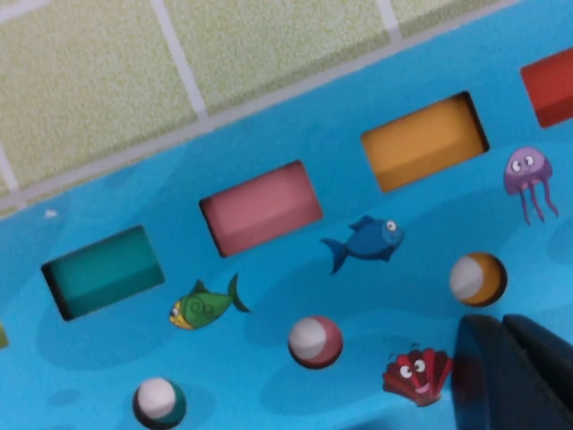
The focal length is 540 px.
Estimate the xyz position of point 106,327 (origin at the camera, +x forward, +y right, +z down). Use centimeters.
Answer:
(12.4, -4.1, 2.4)

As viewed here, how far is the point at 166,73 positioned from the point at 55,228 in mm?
45

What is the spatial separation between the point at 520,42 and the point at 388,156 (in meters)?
0.04

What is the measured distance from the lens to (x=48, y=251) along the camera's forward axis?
0.410 feet

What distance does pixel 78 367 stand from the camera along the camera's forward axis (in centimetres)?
12.5

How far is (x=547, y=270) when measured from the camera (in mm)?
120

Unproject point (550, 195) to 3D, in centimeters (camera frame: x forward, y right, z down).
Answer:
(11.9, 5.7, -0.5)

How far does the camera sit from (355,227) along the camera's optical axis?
4.75 inches

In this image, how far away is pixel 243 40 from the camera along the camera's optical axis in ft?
0.43

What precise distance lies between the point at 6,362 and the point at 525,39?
137 millimetres

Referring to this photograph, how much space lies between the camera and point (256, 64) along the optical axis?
0.428 feet

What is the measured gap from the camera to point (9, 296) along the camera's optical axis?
0.12m

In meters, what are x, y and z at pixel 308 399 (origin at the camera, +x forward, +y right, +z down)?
(0.123, 0.004, 0.040)

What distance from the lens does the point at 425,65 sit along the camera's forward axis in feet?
0.39

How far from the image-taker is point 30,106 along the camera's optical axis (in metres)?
0.13

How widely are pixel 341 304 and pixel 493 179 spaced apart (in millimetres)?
43

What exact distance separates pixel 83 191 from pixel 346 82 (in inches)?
2.52

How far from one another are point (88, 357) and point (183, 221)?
1.49 inches
